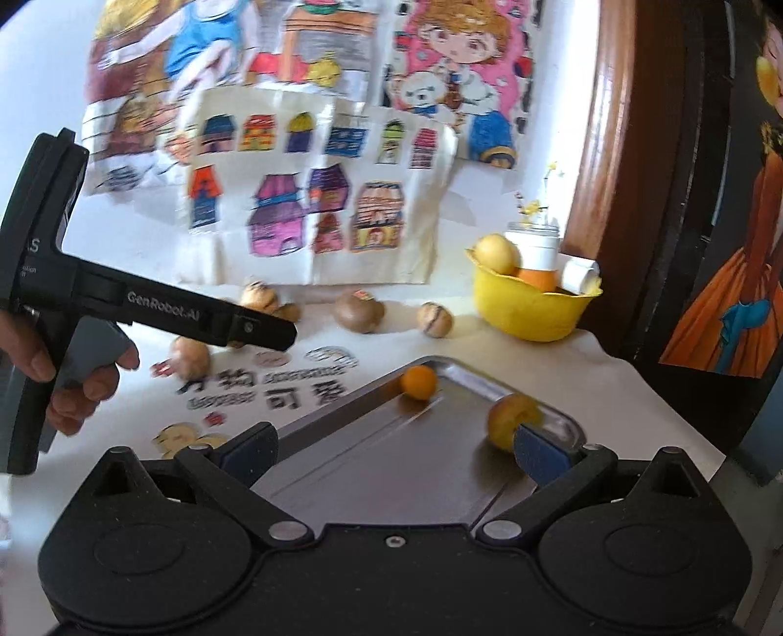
- Making a collage where they overlap and the real depth order is kept, which of the striped melon-like fruit located at <434, 318> or the yellow-brown pear goes behind?
- the striped melon-like fruit
- Which vertical rule-of-thirds line is the yellow bowl located at <531, 308> nearer to: left or right?
- right
- Suppose a laser rangefinder on the camera measures both. Which reflection returns sooner, the yellow-brown pear or the striped melon-like fruit located at <434, 318>?
- the yellow-brown pear
